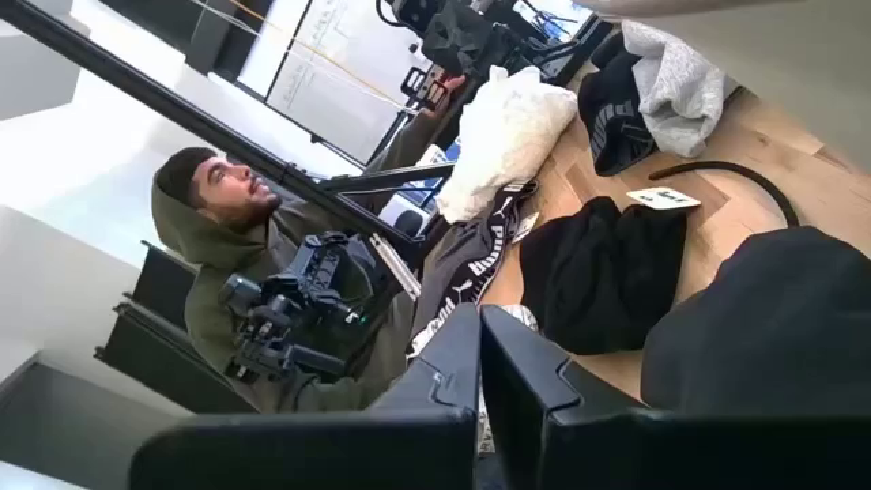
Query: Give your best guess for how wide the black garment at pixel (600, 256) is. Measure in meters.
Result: 0.121
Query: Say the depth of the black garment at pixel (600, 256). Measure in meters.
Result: 0.317
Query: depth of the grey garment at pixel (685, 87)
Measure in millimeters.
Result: 314
